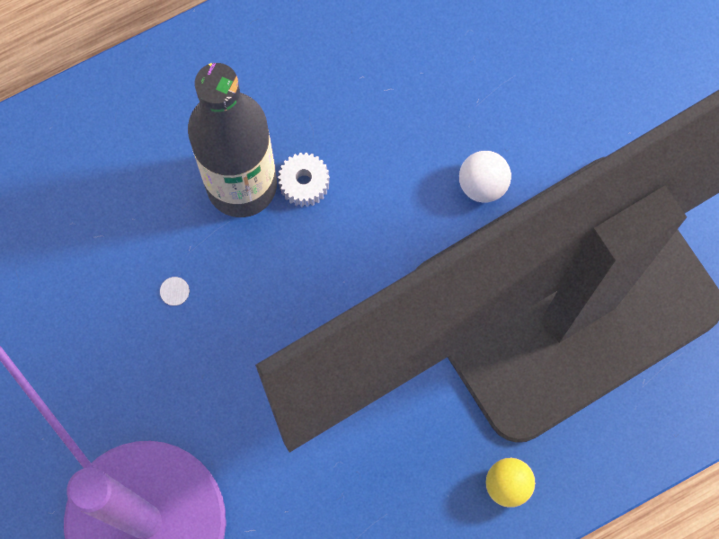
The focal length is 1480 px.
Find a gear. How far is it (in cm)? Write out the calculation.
Pixel: (301, 169)
Edges: (279, 180), (328, 180)
Apparent size = 328 - 279 = 49 px
True size ~ 4.1 cm
Distance from the camera = focal length * true size / apparent size = 1480 * 4.1 / 49 = 123.8 cm
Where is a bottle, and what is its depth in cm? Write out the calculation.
Pixel: (231, 144)
Edges: (192, 146), (268, 133)
Apparent size = sqrt((268 - 192)**2 + (146 - 133)**2) = 77 px
True size ~ 5.7 cm
Distance from the camera = focal length * true size / apparent size = 1480 * 5.7 / 77 = 109.6 cm
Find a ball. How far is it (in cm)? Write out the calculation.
Pixel: (484, 176)
Edges: (466, 158), (503, 194)
Apparent size = sqrt((503 - 466)**2 + (194 - 158)**2) = 52 px
True size ~ 4.2 cm
Distance from the camera = focal length * true size / apparent size = 1480 * 4.2 / 52 = 119.5 cm
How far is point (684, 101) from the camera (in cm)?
126.3
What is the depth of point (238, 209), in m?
1.215
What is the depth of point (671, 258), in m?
1.219
